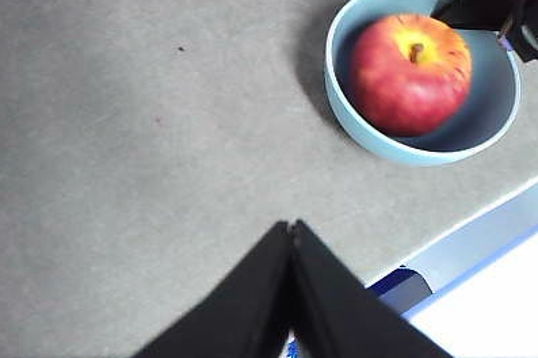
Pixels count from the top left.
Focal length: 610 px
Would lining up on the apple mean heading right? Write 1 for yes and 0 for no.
1
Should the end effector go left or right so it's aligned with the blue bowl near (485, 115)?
right
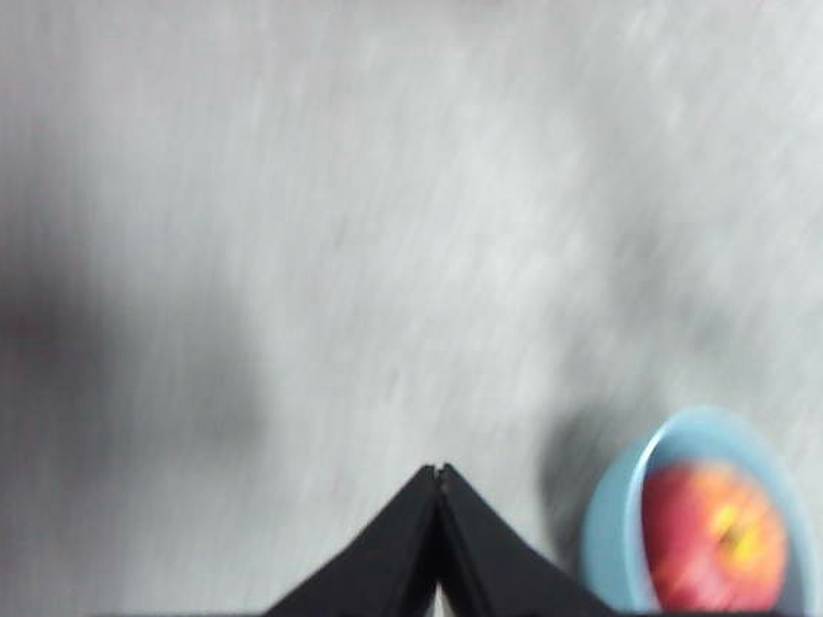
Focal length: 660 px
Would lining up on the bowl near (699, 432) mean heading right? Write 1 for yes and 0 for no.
1
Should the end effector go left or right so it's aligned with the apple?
right
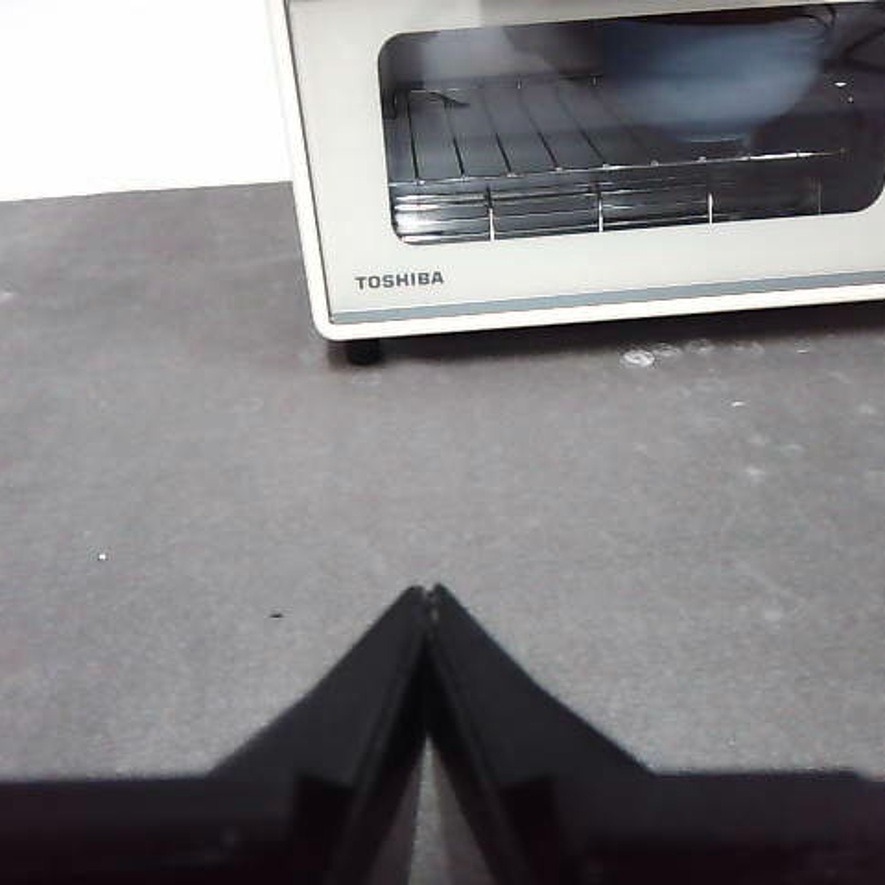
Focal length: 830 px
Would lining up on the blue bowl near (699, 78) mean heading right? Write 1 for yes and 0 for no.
1
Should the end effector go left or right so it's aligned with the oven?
right
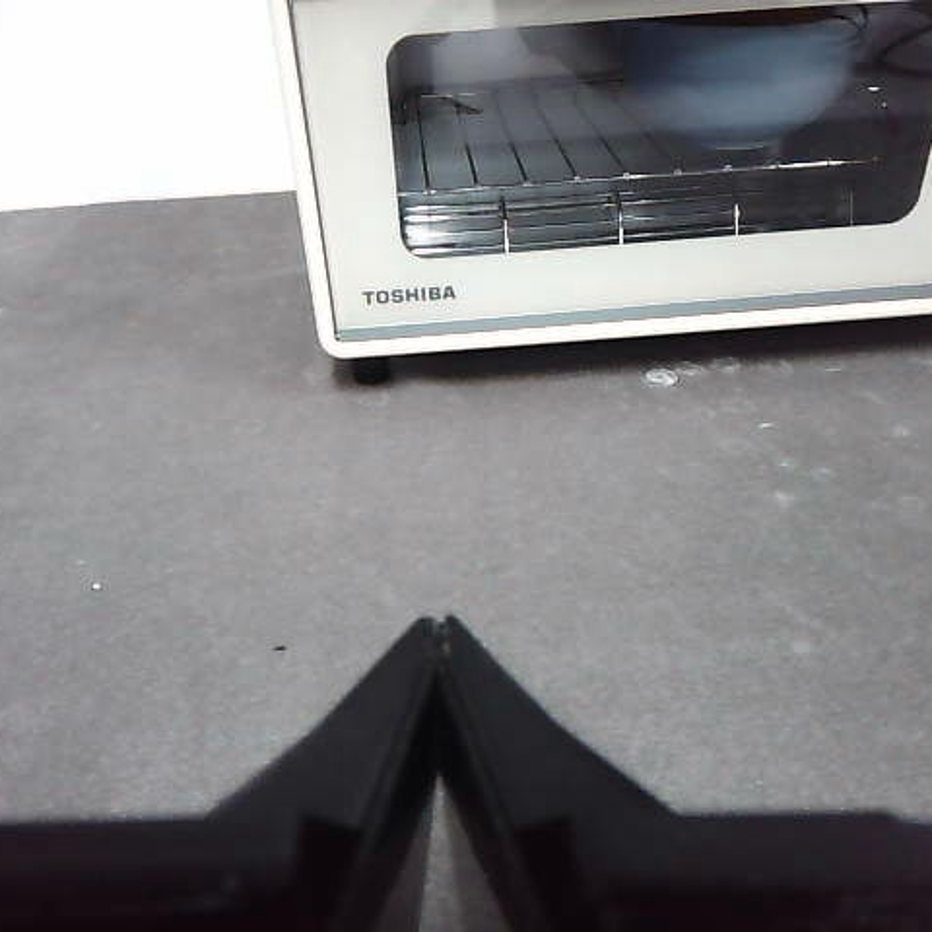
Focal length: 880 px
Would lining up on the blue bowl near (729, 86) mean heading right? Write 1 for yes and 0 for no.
1
